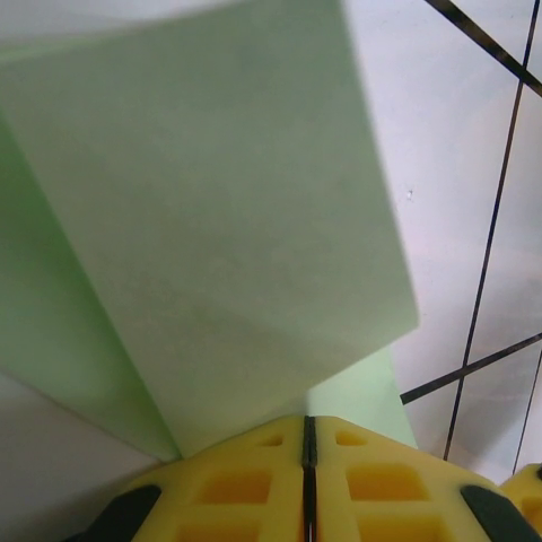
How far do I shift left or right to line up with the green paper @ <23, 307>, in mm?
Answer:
left by 34mm
